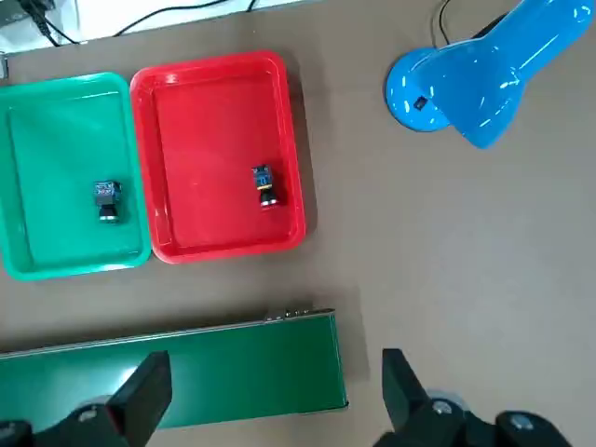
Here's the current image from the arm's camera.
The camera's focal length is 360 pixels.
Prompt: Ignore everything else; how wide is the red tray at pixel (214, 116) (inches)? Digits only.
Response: 10.2

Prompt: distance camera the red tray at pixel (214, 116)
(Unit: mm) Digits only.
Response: 625

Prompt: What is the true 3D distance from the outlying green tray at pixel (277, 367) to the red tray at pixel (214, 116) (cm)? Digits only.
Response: 43.3

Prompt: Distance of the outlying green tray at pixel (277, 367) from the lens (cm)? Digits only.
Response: 57.1

